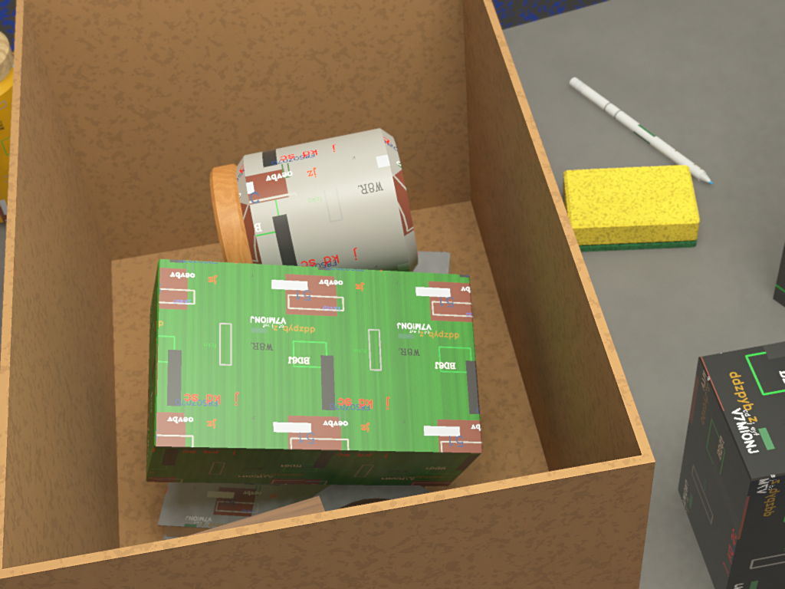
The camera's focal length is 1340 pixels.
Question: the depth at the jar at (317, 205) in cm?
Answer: 71.1

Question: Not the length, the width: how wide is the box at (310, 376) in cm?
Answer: 11.5

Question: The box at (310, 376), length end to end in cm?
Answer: 16.7

